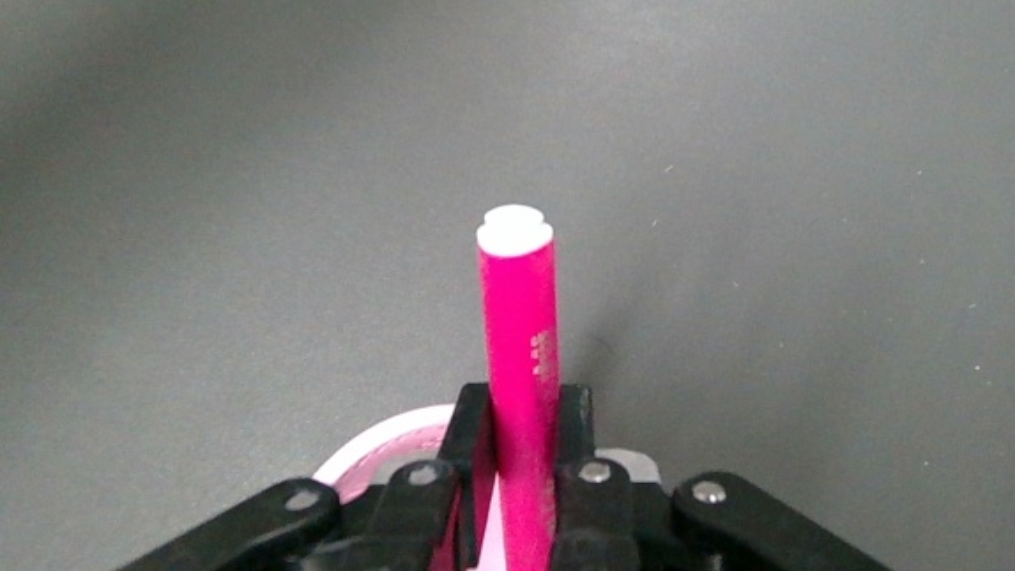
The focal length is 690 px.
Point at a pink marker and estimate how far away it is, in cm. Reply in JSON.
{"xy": [517, 237], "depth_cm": 13.2}
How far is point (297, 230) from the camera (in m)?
0.285
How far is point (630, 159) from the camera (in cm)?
31.3
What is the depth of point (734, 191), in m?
0.314
